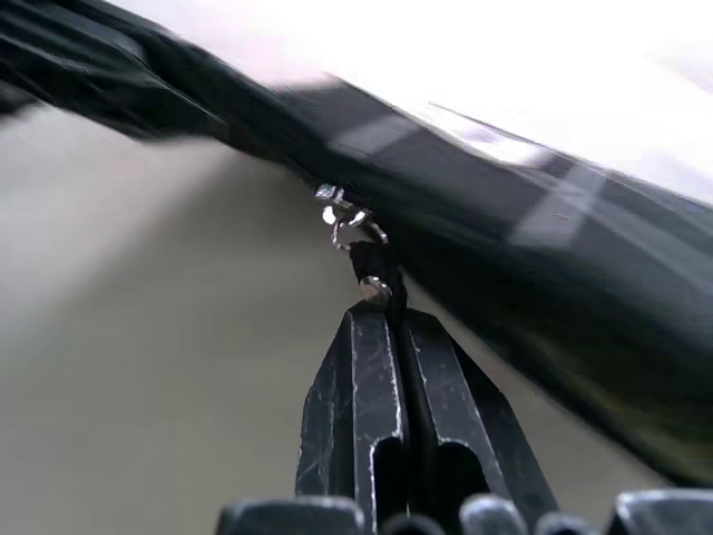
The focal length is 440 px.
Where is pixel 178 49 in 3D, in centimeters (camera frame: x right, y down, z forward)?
(-4.6, -5.7, 11.3)

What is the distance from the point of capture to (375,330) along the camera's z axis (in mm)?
76

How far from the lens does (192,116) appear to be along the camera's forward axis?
118mm

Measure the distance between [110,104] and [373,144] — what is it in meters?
0.08

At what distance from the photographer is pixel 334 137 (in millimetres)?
92

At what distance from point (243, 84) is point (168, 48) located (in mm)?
31

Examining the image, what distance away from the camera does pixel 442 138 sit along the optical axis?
99mm

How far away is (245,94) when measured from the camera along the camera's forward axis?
0.327 feet

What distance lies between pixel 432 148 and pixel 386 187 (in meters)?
0.02

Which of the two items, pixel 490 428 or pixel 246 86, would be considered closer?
pixel 490 428

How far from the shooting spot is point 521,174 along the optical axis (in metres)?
0.09

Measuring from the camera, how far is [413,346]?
72 millimetres

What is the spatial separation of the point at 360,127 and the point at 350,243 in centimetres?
2.6

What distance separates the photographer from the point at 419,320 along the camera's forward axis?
0.269 feet

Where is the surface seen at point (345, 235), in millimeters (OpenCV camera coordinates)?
(-2, -7, 99)

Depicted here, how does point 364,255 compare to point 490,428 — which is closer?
point 490,428

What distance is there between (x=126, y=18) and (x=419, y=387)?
12.1 cm

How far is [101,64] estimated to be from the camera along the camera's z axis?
112 mm

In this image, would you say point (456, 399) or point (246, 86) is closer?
point (456, 399)

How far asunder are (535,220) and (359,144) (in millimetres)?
38

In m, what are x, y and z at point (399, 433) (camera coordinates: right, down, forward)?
(0.006, 0.022, 0.057)
